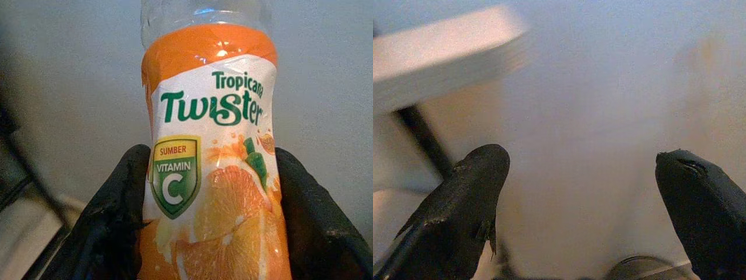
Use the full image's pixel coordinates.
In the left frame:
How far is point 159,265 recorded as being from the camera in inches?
2.53

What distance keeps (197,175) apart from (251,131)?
22 millimetres

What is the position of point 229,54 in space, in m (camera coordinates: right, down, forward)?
(0.013, -0.026, 0.074)

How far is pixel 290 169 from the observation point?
7.8cm

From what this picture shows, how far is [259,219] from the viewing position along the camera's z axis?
0.205ft

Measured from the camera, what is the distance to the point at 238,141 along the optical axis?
69mm

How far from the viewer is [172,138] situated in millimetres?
72

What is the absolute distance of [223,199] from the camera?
0.064 m

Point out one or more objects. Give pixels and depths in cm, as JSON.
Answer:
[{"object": "orange Tropicana Twister label", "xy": [213, 175], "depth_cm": 6.6}]

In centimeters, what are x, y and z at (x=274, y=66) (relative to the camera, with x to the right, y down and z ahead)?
(3.1, -2.5, 8.3)

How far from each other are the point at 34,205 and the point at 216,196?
91.2 cm

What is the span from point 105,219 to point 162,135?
2.8 cm

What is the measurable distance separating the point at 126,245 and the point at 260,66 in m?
0.067

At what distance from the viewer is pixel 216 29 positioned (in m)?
0.074

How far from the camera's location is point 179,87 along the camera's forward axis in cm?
7.4
